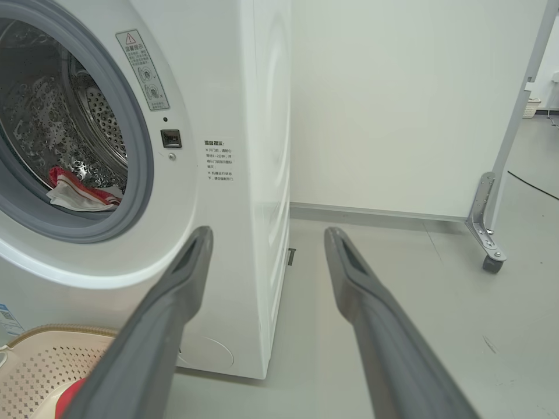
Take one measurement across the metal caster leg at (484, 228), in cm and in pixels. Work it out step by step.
Actual span: about 25.3 cm
Opposite edges: (478, 184), (490, 271)
Apparent span = sqrt((490 - 478)^2 + (271 - 184)^2) = 88 px
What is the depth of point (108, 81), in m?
0.298
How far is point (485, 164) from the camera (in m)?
0.784
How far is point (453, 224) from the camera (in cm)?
99.7
